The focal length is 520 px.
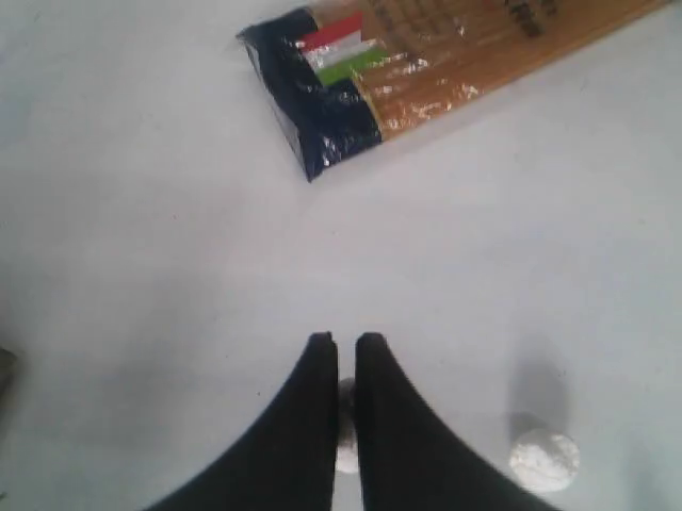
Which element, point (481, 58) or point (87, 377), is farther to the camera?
point (481, 58)

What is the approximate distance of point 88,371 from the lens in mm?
206

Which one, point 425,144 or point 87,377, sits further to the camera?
point 425,144

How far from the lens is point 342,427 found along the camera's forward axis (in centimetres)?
10.6

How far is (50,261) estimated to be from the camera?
232 millimetres

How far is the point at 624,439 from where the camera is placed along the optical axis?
182 millimetres

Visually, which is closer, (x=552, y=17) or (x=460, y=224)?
(x=460, y=224)

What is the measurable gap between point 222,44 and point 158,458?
0.22 m

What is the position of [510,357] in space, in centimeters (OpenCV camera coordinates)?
(6.4, 4.7, 19.8)

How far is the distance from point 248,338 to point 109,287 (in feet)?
0.22

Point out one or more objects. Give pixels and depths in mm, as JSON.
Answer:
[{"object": "long pasta packet", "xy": [426, 76], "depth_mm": 246}]

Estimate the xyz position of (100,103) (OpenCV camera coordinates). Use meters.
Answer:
(-0.127, -0.068, 0.280)

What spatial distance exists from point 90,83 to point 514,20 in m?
0.22

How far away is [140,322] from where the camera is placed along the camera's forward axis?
215 millimetres

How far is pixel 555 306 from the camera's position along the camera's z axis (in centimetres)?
20.7

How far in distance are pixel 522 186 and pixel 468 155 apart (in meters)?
0.03

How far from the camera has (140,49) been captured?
301 mm

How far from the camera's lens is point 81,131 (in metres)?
0.27
